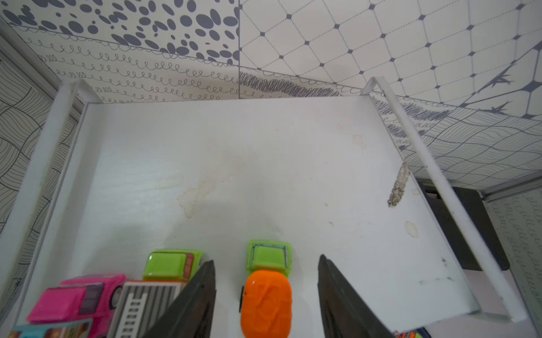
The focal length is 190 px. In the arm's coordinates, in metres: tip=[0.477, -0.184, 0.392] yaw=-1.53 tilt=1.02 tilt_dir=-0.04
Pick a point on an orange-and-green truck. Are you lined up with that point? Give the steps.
Orange-and-green truck: at (267, 293)
Where the gripper would land if lowered straight down: (266, 272)
Offset right in the image ~ 0.001 m
Offset up in the image ~ -0.009 m
Image right, in the arm's axes = (cos(yaw), sin(yaw)) = (cos(-1.53), sin(-1.53)) = (0.041, -0.999)
Image up, in the arm's axes = (-sin(yaw), cos(yaw)) = (0.999, 0.041)
Move = offset right * image right + offset up * image up = 0.001 * (0.041, -0.999) + (-0.009) * (0.999, 0.041) = (-0.009, -0.001) m
Goal = tip + move = (0.477, -0.184) + (-0.009, -0.001) = (0.468, -0.185) m
Distance to move = sqrt((-0.009)**2 + (-0.001)**2) = 0.009 m
Lined up (within 0.02 m)? 0.009 < 0.02, so yes
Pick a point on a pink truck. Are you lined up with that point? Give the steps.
Pink truck: at (74, 302)
Where the gripper would land if lowered straight down: (266, 272)
Offset right in the image ~ -0.090 m
Offset up in the image ~ -0.012 m
Image right, in the arm's axes = (cos(yaw), sin(yaw)) = (cos(-1.53), sin(-1.53)) = (0.041, -0.999)
Image up, in the arm's axes = (-sin(yaw), cos(yaw)) = (0.999, 0.041)
Move = offset right * image right + offset up * image up = -0.090 * (0.041, -0.999) + (-0.012) * (0.999, 0.041) = (-0.016, 0.089) m
Goal = tip + move = (0.477, -0.184) + (-0.016, 0.089) = (0.461, -0.095) m
Distance to move = sqrt((-0.016)**2 + 0.089**2) = 0.090 m
Lined up (within 0.02 m)? 0.090 >= 0.02, so no
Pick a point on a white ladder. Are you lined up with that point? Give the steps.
White ladder: at (134, 309)
Where the gripper would land if lowered straight down: (266, 272)
Offset right in the image ~ -0.059 m
Offset up in the image ~ -0.015 m
Image right, in the arm's axes = (cos(yaw), sin(yaw)) = (cos(-1.53), sin(-1.53)) = (0.041, -0.999)
Image up, in the arm's axes = (-sin(yaw), cos(yaw)) = (0.999, 0.041)
Move = offset right * image right + offset up * image up = -0.059 * (0.041, -0.999) + (-0.015) * (0.999, 0.041) = (-0.017, 0.058) m
Goal = tip + move = (0.477, -0.184) + (-0.017, 0.058) = (0.460, -0.126) m
Distance to move = sqrt((-0.017)**2 + 0.058**2) = 0.060 m
Lined up (within 0.02 m)? 0.060 >= 0.02, so no
